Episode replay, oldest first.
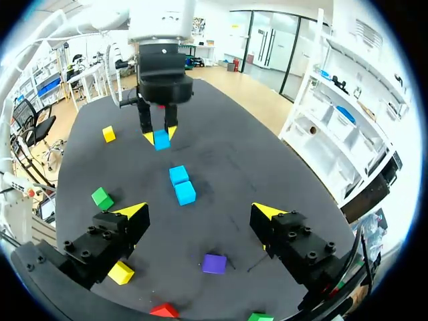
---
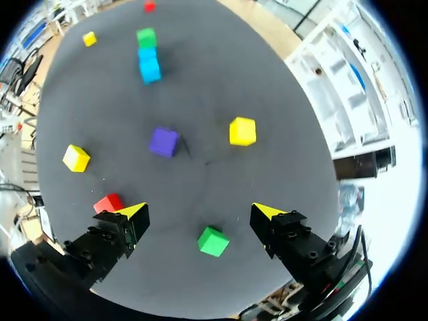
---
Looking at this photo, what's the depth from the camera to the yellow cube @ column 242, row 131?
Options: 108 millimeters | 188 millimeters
188 millimeters

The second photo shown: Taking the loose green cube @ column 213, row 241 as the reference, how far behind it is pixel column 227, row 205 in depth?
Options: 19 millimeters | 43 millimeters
43 millimeters

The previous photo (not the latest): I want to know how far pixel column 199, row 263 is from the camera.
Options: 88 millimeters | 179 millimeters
179 millimeters

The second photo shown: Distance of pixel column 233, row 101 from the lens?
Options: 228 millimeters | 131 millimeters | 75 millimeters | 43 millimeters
228 millimeters

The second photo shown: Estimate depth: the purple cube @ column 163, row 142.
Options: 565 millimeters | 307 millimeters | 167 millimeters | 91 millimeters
167 millimeters

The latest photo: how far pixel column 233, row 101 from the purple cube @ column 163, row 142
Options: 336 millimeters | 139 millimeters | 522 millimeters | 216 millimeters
139 millimeters

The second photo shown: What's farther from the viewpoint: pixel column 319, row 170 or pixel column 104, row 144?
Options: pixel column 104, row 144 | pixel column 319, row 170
pixel column 319, row 170

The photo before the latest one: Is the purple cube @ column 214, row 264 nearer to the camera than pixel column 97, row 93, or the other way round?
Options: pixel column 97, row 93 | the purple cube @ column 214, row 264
the purple cube @ column 214, row 264

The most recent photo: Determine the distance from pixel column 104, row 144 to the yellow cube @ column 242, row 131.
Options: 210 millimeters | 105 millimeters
210 millimeters

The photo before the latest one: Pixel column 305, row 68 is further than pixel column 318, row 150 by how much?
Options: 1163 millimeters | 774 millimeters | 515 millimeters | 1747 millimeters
774 millimeters

